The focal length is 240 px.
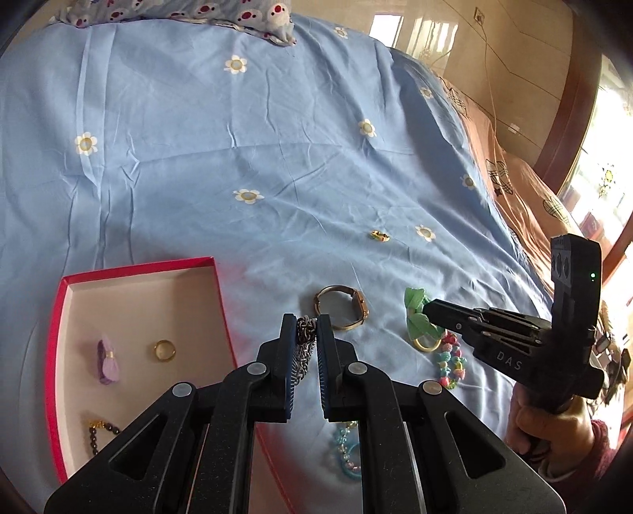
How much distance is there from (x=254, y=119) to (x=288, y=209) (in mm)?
212

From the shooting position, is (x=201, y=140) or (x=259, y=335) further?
(x=201, y=140)

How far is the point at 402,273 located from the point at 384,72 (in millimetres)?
580

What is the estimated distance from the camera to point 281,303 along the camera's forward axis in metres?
0.276

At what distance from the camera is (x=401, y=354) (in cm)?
25.1

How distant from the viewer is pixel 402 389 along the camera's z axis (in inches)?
2.80

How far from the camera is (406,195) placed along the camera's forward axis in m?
0.535

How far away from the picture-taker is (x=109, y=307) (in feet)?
0.696

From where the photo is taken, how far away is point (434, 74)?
0.573 meters

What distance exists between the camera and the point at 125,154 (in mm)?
314

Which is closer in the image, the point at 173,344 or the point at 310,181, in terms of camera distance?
the point at 173,344

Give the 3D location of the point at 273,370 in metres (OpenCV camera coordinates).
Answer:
(-0.012, 0.040, 0.081)

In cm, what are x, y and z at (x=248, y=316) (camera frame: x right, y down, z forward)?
(-6.3, 6.1, 25.8)

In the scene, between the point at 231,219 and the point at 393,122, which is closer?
the point at 231,219

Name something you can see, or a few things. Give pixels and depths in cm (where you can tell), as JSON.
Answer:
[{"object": "blue flowered sheet", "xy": [277, 158], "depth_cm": 43.9}, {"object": "gold watch", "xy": [342, 312], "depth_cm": 28.3}, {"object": "red box", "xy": [216, 285]}, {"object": "ring", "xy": [164, 350]}]

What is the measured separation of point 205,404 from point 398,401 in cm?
6.3

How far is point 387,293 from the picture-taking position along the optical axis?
0.309 metres

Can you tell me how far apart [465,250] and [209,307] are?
0.471 metres
